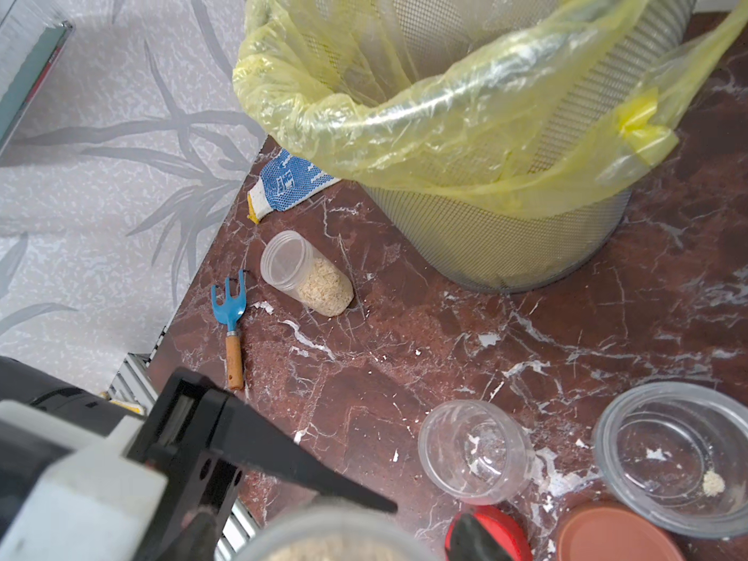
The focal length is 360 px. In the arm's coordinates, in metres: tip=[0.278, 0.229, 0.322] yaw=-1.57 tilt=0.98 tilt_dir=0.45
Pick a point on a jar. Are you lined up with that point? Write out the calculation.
Jar: pixel (296, 268)
Going straight down, the gripper lands at: (331, 528)
Offset right in the image ≈ -0.186 m
Offset up in the image ≈ 0.233 m
Image right, in the arm's axes = (cos(yaw), sin(yaw)) = (cos(-1.57), sin(-1.57)) = (0.001, -1.000)
Image up, in the arm's axes = (-sin(yaw), cos(yaw)) = (1.000, 0.001)
Move = offset right · image right + offset up · image up = -0.186 · (0.001, -1.000) + 0.233 · (1.000, 0.001) = (0.233, 0.186) m
Target = tip + move = (0.278, 0.229) + (0.233, 0.186) = (0.511, 0.415) m
Length of the move = √(0.233² + 0.186²) = 0.298 m
Lined up (within 0.02 m)? 0.298 ≥ 0.02, so no
